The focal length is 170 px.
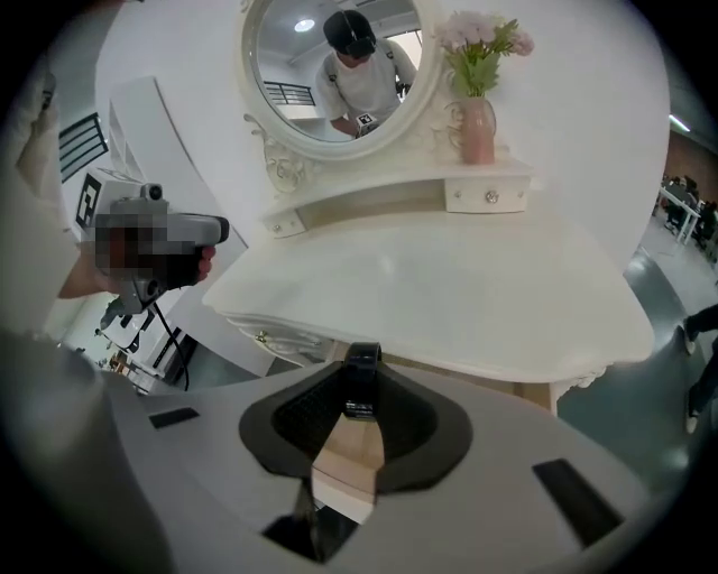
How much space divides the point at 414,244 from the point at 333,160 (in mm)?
331

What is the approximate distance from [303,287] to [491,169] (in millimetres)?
408

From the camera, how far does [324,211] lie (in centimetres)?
51.3

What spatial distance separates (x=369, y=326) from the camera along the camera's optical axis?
0.202 m

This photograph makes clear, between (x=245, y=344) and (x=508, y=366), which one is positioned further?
(x=245, y=344)

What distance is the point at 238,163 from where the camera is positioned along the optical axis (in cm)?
47.4

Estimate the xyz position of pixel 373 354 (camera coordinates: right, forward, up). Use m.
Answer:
(0.008, 0.099, -0.043)

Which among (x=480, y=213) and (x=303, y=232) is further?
(x=303, y=232)

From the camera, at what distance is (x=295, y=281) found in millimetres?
323

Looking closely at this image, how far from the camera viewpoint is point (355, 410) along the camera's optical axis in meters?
0.095

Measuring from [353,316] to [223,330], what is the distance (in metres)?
1.026

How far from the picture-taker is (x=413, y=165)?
0.344 meters

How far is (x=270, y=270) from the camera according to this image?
0.393 metres

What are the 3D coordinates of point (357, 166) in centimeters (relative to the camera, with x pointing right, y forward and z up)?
(-0.8, 38.8, 30.6)

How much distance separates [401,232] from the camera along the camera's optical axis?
0.319 m

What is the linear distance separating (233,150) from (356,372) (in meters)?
0.788
